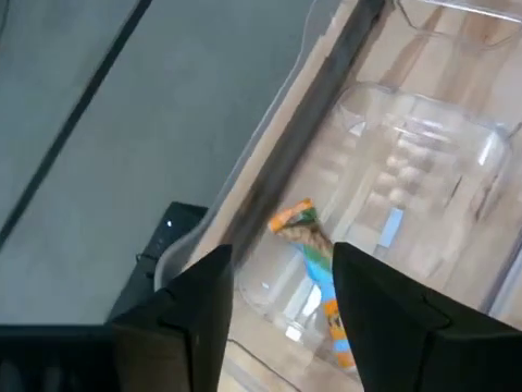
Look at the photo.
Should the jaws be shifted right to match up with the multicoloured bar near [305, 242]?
yes
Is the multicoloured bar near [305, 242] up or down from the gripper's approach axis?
down
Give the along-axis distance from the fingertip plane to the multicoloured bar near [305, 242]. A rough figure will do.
14 cm
